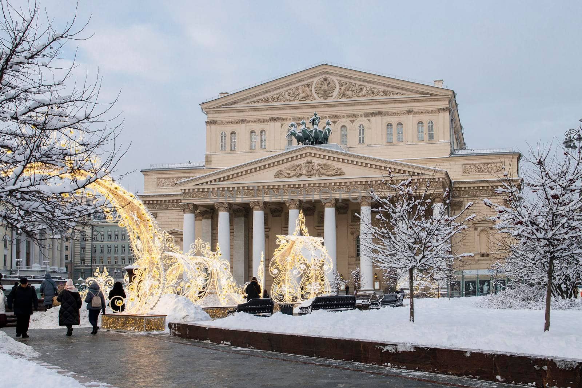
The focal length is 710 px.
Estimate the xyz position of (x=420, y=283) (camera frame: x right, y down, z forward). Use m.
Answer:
(7.65, 5.28, 42.03)

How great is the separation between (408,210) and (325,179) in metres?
30.4

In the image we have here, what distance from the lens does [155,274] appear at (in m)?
20.7

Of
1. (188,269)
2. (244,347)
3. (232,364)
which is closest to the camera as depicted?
(232,364)

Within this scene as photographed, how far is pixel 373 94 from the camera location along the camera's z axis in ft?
185

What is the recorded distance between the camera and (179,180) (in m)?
59.2

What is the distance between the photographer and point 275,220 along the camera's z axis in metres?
56.7

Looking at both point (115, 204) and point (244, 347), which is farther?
point (115, 204)

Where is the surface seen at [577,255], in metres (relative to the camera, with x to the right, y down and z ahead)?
(6.03, 1.30, 15.02)

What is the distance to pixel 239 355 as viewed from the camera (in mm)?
13516

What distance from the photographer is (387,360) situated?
1164cm

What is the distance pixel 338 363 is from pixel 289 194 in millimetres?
38106

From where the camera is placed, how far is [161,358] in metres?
13.2

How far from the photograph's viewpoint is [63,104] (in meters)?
13.0

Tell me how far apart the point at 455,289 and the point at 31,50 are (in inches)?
1507

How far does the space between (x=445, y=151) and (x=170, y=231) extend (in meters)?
22.7

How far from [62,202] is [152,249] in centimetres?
755

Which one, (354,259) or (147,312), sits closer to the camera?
(147,312)

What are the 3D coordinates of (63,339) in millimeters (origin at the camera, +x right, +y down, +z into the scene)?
(-5554, 3552, 17391)

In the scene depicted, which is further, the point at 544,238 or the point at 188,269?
the point at 188,269

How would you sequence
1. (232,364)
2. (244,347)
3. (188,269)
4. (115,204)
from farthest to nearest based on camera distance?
(188,269)
(115,204)
(244,347)
(232,364)

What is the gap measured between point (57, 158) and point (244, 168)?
38.1m

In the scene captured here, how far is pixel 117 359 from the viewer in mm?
13148
